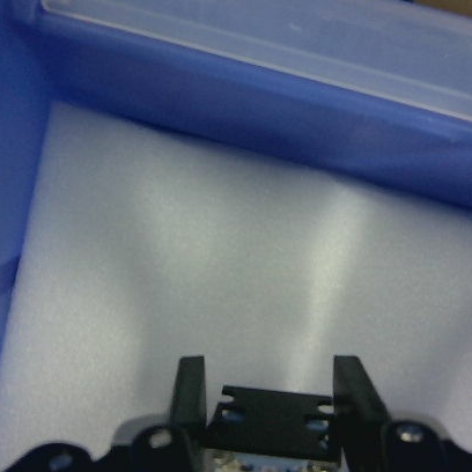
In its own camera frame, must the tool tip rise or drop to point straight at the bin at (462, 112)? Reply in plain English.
Judging by the wrist camera, the tool tip reaches alignment with the bin by moving up.
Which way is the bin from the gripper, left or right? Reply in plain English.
To reach the bin, the hand has to go right.
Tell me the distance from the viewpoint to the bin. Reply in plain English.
From where the picture was taken, the bin is about 12.6 cm away.
